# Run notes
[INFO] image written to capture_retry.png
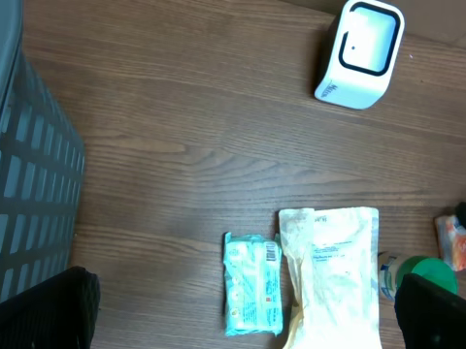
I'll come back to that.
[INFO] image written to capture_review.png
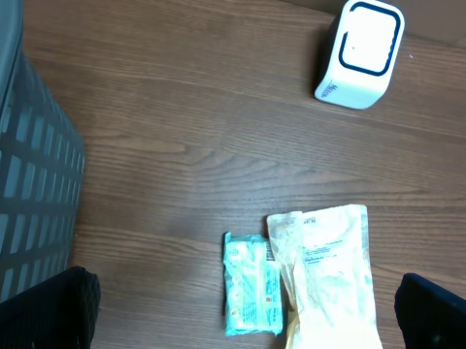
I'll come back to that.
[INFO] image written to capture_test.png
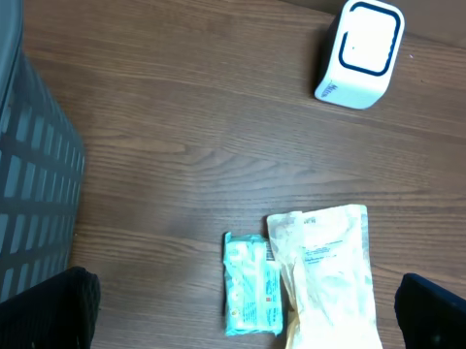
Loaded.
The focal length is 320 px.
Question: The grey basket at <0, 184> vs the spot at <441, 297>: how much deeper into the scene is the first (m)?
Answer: 0.110 m

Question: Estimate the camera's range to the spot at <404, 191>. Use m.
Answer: 0.466 m

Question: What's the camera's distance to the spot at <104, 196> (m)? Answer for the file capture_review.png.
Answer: 0.410 m

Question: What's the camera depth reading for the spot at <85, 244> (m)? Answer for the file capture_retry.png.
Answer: 0.399 m

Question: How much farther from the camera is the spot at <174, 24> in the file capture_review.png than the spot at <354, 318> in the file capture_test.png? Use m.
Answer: 0.068 m

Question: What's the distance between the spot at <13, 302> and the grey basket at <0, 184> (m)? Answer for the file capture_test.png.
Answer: 0.142 m

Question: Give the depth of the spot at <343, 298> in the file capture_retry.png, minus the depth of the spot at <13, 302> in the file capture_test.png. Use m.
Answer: 0.322 m

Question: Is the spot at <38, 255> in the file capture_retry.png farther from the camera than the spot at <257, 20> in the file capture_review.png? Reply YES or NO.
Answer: NO

